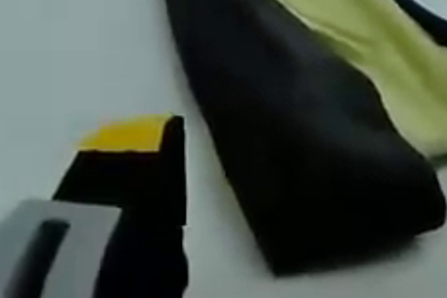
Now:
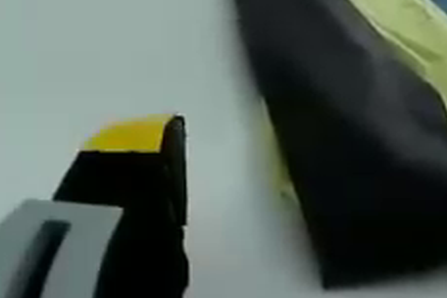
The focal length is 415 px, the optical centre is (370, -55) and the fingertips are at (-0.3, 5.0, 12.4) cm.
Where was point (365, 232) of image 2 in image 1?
[308, 222]
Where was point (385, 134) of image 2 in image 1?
[315, 125]
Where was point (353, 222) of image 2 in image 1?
[296, 213]
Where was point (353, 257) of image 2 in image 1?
[299, 246]
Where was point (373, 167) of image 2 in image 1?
[307, 159]
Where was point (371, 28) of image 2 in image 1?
[300, 23]
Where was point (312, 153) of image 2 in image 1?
[247, 151]
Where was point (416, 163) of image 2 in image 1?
[348, 151]
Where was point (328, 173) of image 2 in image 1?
[265, 169]
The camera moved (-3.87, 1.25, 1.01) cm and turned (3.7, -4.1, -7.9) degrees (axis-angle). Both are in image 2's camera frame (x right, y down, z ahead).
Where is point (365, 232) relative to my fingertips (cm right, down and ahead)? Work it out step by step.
In image 1: (308, 222)
Lens distortion: too large to triangulate
Depth by eye ~ 14.7 cm
Right of the camera ~ -0.3 cm
Down from the camera ~ 12.3 cm
From the fingertips = (right, down, depth) - fingertips = (-0.3, 12.3, 14.7) - (-0.3, 5.0, 12.4) = (0.0, 7.3, 2.3) cm
Between the fingers? no
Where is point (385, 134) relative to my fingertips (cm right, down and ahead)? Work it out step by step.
In image 1: (315, 125)
Lens distortion: too large to triangulate
Depth by eye ~ 18.7 cm
Right of the camera ~ 0.7 cm
Down from the camera ~ 9.2 cm
From the fingertips = (right, down, depth) - fingertips = (0.7, 9.2, 18.7) - (-0.3, 5.0, 12.4) = (1.0, 4.2, 6.3) cm
Between the fingers? no
